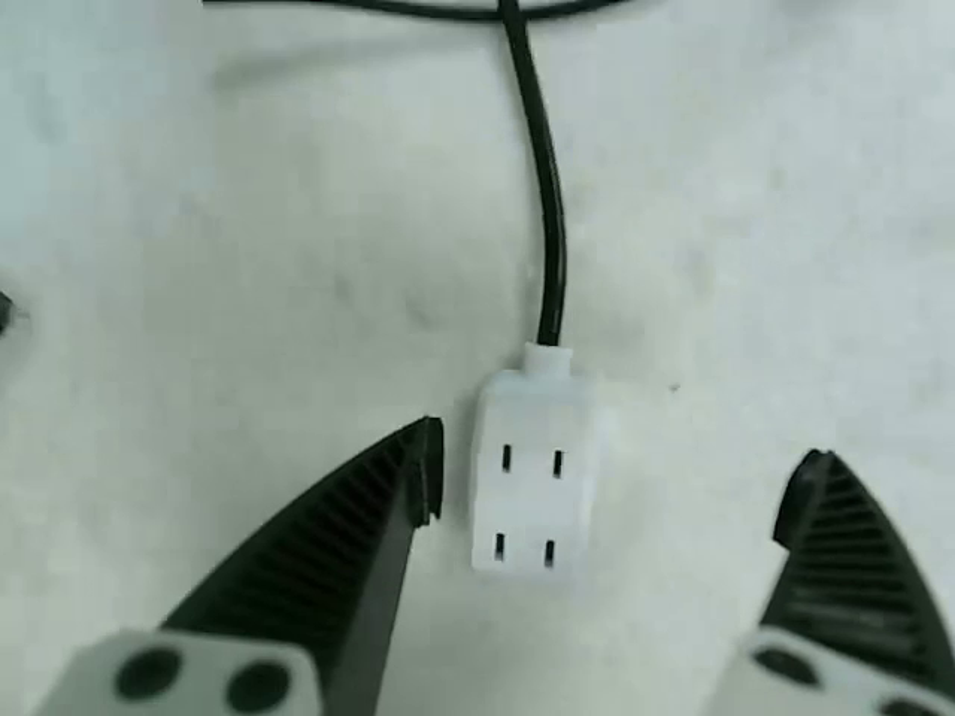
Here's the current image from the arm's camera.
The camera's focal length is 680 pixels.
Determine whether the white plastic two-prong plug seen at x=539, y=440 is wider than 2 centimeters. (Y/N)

Y

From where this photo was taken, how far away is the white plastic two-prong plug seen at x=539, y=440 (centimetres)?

It's roughly 18.0 centimeters from the lens.

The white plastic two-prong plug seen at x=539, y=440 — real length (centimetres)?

My estimate is 6.3 centimeters.

